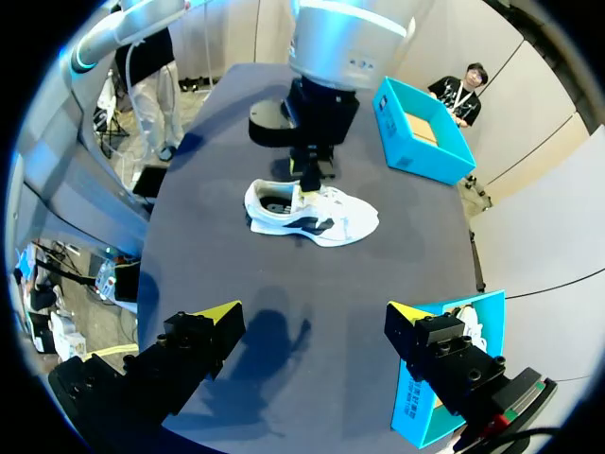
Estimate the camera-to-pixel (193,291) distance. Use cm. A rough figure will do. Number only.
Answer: 35
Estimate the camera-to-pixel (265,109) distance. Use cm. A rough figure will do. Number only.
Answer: 19
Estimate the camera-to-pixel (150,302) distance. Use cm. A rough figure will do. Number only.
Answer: 32
